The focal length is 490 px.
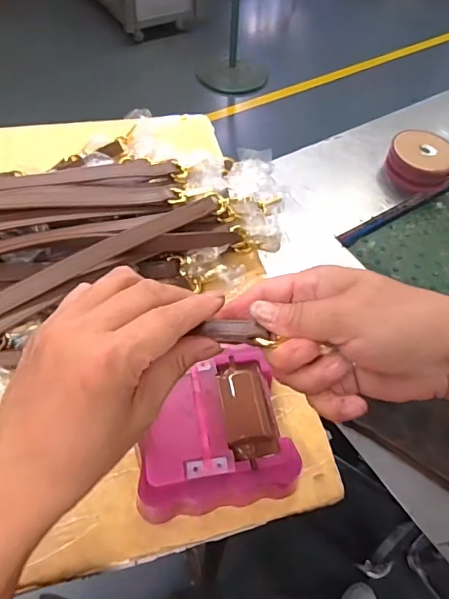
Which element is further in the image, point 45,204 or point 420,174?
point 420,174

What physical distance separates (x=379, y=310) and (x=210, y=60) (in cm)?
271.1

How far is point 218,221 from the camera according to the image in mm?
447

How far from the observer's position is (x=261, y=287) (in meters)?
0.29

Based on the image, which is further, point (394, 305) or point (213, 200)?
point (213, 200)

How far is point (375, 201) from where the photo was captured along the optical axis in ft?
2.79

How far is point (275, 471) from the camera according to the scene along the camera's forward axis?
332mm

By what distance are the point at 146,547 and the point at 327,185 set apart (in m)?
0.68

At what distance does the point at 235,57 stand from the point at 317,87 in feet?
1.54

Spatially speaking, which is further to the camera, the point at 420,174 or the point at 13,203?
the point at 420,174

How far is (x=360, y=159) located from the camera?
0.93 m

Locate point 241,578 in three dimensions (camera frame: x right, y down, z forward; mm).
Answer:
(44, 676, 1241)

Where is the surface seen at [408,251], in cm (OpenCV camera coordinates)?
(31.2, -8.2, 80.5)

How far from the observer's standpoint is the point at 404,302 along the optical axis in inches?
9.58

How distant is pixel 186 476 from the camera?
12.64 inches

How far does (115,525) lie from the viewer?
1.099 ft

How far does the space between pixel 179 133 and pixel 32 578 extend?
459 mm

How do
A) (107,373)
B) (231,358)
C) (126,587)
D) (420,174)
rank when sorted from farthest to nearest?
(126,587), (420,174), (231,358), (107,373)

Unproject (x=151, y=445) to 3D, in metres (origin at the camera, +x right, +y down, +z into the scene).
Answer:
(-0.048, 0.095, 0.332)

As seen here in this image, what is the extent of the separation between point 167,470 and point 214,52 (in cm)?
276.0

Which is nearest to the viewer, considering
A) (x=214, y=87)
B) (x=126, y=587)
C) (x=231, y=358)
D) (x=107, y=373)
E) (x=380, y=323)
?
(x=107, y=373)

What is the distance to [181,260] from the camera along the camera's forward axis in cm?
44.6

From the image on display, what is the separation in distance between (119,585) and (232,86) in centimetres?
222.6
